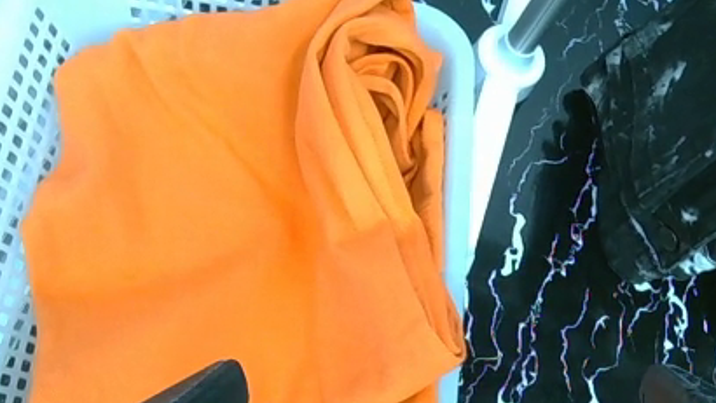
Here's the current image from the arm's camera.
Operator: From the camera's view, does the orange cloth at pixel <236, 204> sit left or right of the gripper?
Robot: left
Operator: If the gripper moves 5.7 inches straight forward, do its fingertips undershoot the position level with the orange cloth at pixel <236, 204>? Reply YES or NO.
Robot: YES
